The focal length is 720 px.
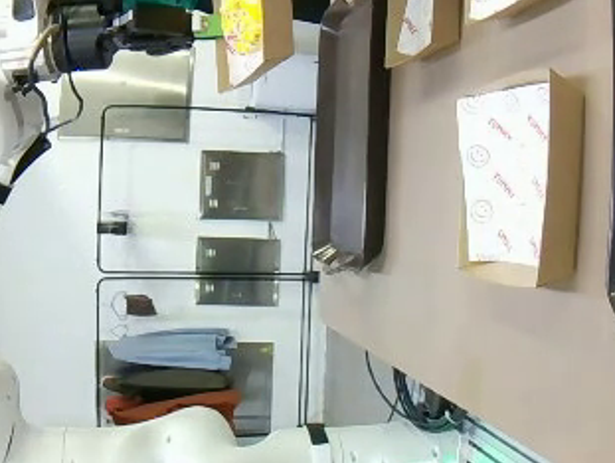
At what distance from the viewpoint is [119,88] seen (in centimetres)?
419.2

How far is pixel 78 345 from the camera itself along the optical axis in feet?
13.523

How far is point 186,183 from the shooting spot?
4263 millimetres

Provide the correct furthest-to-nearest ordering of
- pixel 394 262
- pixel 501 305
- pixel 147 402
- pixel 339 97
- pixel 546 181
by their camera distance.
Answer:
pixel 147 402 → pixel 339 97 → pixel 394 262 → pixel 501 305 → pixel 546 181

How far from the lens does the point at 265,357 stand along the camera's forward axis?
4310mm

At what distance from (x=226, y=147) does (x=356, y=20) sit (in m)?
3.400

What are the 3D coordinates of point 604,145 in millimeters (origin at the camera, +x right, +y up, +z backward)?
(182, 57, -419)

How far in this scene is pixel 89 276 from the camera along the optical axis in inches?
163.29

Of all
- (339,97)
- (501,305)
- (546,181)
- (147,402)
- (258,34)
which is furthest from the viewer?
(147,402)

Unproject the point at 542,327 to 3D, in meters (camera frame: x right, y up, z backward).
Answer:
(0.164, -0.064, -0.479)

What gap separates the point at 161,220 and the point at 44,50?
363.0cm

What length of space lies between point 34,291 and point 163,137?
3.927 feet

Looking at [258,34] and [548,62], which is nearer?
[548,62]

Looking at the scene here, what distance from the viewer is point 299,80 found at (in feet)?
14.371

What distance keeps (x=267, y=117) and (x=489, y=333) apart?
12.761 feet

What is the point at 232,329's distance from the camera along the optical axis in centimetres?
428.5

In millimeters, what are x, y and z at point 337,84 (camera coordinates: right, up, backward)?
(43, 222, -1066)

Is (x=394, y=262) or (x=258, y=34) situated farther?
(x=394, y=262)

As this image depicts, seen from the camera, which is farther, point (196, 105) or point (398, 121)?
point (196, 105)

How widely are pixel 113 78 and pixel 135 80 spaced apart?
13.3 centimetres

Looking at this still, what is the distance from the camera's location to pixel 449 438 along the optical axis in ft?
3.083

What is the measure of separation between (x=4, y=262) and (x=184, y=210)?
1.138 metres

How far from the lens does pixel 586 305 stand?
43.0cm
